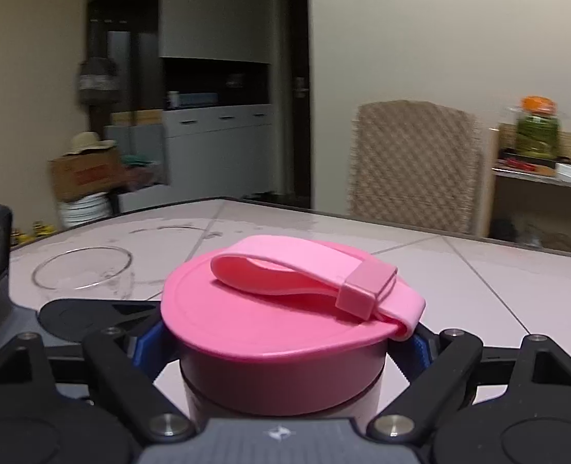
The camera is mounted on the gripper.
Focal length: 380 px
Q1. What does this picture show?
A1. A robot gripper's view of a pink lidded container held in its jaws, with a table and a room behind it.

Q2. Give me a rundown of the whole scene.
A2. A black gripper is holding a pink container with a strap on its lid, over a pale table with a clear glass bowl or cup on it. Behind the table there's a chair with a patterned back, and a shelf on the right holding a jar with an orange lid. On the left are white cabinets, a cardboard box and a stack of white items.

Q3. In this picture, how far from the camera is point column 505, row 202?
A3. 1068 mm

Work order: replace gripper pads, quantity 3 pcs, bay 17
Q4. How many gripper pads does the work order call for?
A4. 3 pcs

Q5. Estimate the distance from the camera to the pink cap seen at column 279, row 323.
A5. 111 mm

Q6. Guess how far point column 39, row 100 is from the lens.
A6. 1803 mm

Q7. 4000 mm: is point column 84, row 20 farther than that from the camera? Return a boolean.
A7. False

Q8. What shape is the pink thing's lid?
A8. It's round and flat, like a disc.

